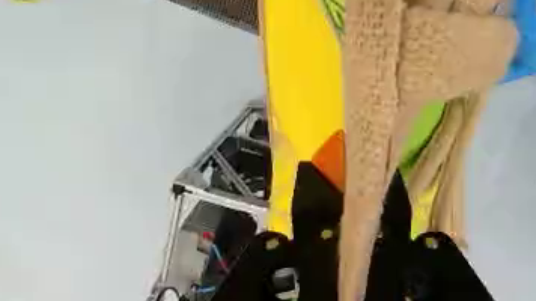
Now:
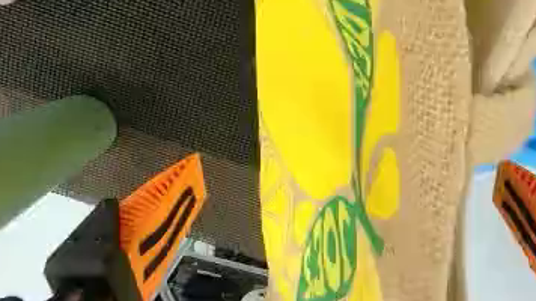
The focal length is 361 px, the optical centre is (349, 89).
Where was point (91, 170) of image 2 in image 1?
out of view
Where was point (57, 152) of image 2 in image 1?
out of view
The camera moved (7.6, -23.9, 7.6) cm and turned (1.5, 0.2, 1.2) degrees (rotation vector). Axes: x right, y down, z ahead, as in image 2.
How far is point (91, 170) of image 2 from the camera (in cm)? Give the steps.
Match in image 1: out of view, so can't triangulate
Depth ~ 42.0 cm
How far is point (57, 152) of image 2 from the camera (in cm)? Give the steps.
Match in image 1: out of view, so can't triangulate
Depth ~ 32.1 cm
